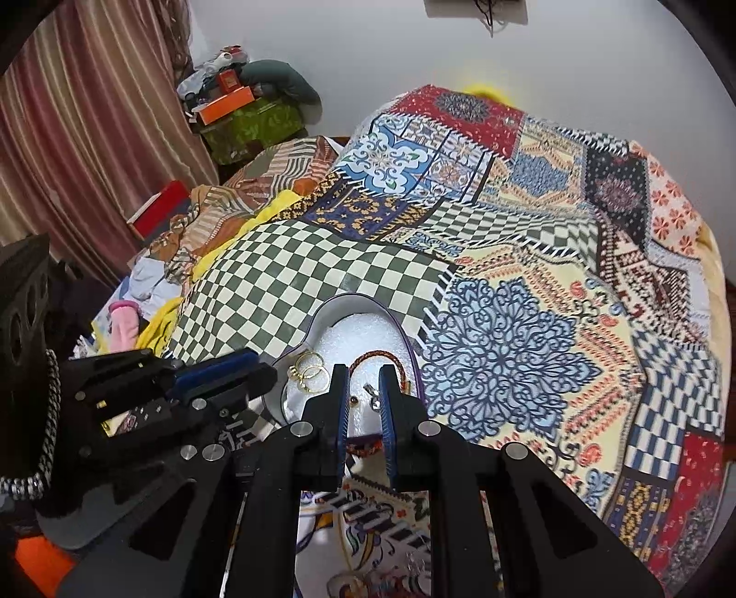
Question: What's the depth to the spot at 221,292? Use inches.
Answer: I'd say 9.7 in.

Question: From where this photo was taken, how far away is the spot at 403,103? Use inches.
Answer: The camera is 17.7 in from the spot at 403,103.

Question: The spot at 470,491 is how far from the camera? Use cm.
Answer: Somewhere near 5.2 cm.

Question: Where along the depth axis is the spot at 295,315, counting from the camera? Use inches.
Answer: The spot at 295,315 sits about 9.0 in away.

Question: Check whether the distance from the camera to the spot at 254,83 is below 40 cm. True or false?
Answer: False.

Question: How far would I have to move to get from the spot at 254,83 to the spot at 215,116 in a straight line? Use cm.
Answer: Somewhere around 25.5 cm.

